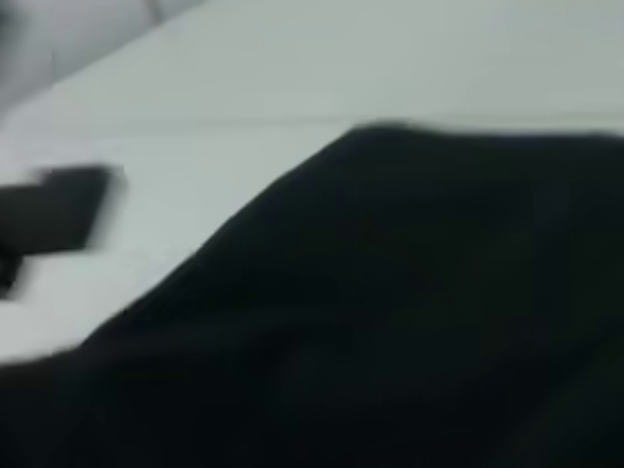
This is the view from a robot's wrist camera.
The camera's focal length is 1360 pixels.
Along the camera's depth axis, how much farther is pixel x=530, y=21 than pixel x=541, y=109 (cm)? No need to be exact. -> 14cm
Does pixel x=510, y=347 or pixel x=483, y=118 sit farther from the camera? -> pixel x=483, y=118
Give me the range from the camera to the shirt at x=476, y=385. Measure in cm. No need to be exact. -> 37cm
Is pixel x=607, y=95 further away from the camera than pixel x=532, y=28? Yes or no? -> no
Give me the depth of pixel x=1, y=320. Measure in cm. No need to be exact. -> 61cm
